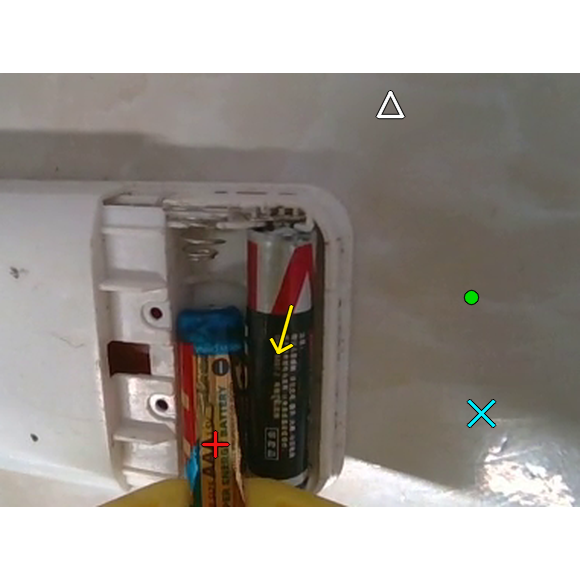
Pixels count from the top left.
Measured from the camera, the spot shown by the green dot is 0.09 m away.
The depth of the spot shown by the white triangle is 0.09 m.
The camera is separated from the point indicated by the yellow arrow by 0.09 m.
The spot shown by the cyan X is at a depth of 0.10 m.
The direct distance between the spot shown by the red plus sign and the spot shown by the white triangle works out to 0.06 m.
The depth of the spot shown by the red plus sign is 0.09 m.
